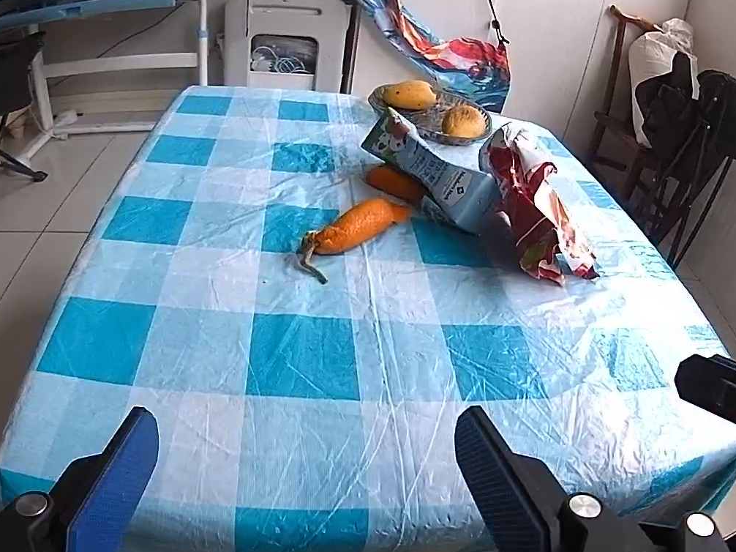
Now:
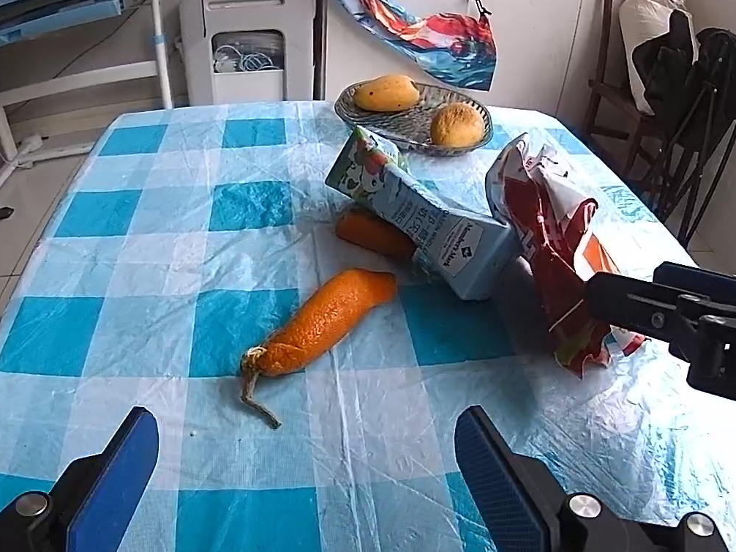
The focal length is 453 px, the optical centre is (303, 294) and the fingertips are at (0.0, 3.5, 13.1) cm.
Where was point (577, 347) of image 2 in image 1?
[536, 258]
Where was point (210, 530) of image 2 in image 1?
[276, 337]
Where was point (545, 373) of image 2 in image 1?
[514, 281]
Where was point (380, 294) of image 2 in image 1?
[398, 216]
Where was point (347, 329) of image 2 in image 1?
[375, 233]
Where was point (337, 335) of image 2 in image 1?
[368, 234]
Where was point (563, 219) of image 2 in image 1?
[528, 172]
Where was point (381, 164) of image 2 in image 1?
[404, 132]
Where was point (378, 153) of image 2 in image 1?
[402, 125]
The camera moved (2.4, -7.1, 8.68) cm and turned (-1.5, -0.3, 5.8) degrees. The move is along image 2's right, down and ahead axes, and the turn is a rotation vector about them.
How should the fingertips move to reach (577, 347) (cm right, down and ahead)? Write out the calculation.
Match in image 1: (536, 258)
Lens distortion: too large to triangulate
Estimated depth: about 17.6 cm
Right of the camera: about 12.3 cm
Down from the camera: about 2.4 cm
From the fingertips = (right, down, depth) - fingertips = (12.3, 2.4, 17.6) - (0.0, 3.5, 13.1) = (12.3, -1.1, 4.5) cm
Is that point where the fingertips would close? no
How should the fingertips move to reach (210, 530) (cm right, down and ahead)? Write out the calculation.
Match in image 1: (276, 337)
Lens distortion: too large to triangulate
Estimated depth: about 15.0 cm
Right of the camera: about -3.5 cm
Down from the camera: about 8.8 cm
From the fingertips = (right, down, depth) - fingertips = (-3.5, 8.8, 15.0) - (0.0, 3.5, 13.1) = (-3.5, 5.3, 1.9) cm
Is that point where the fingertips would close? no
